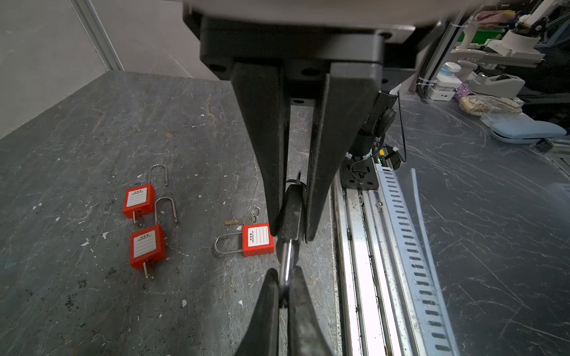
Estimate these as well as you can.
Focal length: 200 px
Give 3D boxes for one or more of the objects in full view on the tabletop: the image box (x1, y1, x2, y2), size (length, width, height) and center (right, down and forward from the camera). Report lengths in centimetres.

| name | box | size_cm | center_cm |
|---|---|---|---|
| red padlock | [129, 197, 178, 279] | [8.2, 5.7, 2.1] | [-18.5, 8.5, 29.9] |
| red padlock | [123, 164, 168, 225] | [8.4, 5.3, 2.1] | [-23.4, 2.8, 34.4] |

